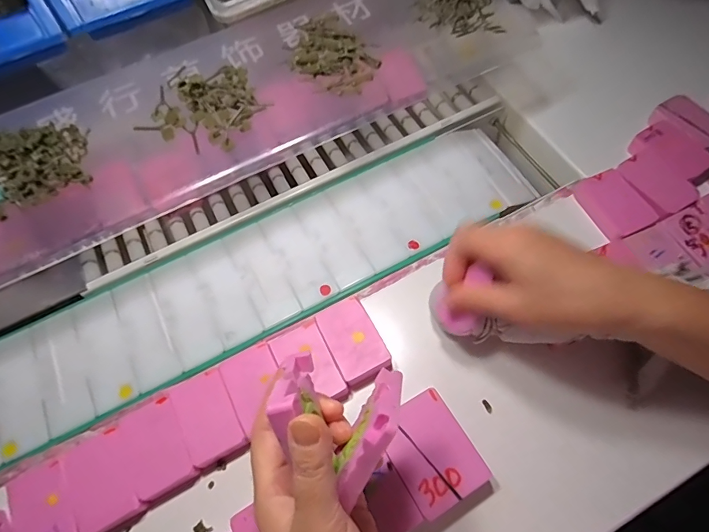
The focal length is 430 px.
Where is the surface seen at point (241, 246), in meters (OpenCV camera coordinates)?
(-0.112, -0.018, 0.433)

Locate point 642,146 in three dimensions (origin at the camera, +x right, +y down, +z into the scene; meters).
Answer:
(0.296, -0.123, 0.437)

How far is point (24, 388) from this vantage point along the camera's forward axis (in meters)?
0.380

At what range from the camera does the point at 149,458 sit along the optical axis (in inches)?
13.26

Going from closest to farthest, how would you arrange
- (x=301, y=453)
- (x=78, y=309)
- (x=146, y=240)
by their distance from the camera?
(x=301, y=453) → (x=78, y=309) → (x=146, y=240)

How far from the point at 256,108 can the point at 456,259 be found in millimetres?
217

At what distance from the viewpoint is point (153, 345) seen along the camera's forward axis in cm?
39.0

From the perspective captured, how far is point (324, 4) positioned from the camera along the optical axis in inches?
17.41

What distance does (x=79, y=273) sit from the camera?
446mm

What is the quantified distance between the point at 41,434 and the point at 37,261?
0.482 ft

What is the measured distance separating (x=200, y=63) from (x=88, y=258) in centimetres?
22.5

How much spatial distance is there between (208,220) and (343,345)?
0.211 m

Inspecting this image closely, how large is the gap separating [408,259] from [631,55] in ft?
1.445

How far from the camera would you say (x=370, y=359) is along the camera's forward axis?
0.357 meters

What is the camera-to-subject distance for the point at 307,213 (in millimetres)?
444

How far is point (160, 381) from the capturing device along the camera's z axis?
376mm

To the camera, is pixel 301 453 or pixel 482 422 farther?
pixel 482 422

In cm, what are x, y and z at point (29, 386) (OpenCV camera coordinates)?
(-28.1, 10.5, 38.1)

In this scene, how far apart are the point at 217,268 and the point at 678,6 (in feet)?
2.273

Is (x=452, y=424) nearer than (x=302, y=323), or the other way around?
(x=452, y=424)

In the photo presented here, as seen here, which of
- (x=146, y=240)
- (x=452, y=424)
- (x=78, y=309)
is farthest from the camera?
(x=146, y=240)

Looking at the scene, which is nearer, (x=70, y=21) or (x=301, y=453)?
(x=301, y=453)

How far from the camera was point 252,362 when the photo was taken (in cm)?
36.5
